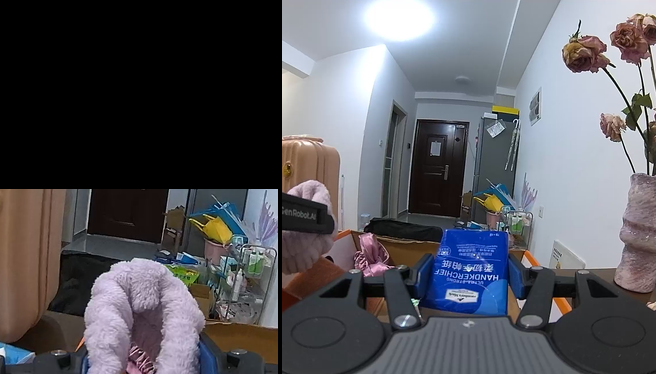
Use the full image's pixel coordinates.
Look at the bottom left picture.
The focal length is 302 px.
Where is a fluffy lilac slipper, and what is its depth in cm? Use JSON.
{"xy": [111, 339], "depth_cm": 12.0}
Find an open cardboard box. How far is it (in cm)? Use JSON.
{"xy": [272, 343], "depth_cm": 34.2}
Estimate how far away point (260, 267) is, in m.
1.753
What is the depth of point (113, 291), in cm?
14.2
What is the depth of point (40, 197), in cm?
30.6
